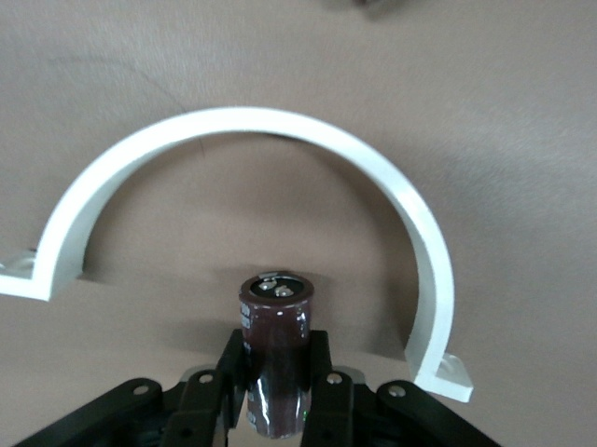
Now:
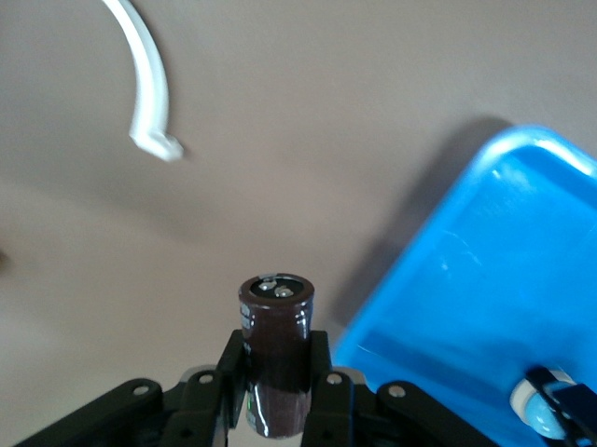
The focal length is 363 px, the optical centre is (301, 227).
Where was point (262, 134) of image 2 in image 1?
[579, 317]
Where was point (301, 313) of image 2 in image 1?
moved
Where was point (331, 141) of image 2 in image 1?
out of view
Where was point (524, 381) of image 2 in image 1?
out of view
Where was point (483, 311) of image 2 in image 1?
out of view
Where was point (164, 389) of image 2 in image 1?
on the gripper
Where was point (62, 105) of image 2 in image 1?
hidden
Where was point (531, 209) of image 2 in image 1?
out of view
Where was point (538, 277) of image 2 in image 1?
out of view
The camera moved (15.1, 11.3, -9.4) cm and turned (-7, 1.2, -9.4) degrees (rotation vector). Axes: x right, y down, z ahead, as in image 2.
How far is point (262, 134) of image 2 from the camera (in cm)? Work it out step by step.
Same point in image 1: (579, 317)
Lens distortion: small
With the camera's turn undone = (579, 317) rotated by (7, -1.2, 9.4) degrees = (545, 312)
Shift in x = 545 - 262 = 283 px
Pixels from centre = 545 - 301 = 244 px
Depth = (focal length × move right - pixels from centre × move ahead) / shift = (363 × 15.1 - 244 × (-9.4)) / 283 = (5481.3 - (-2293.6)) / 283 = 7774.9 / 283 = 27.5 cm
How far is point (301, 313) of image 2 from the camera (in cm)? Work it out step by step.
Same point in image 1: it moved, so can't triangulate
Estimated depth ≈ 13.4 cm
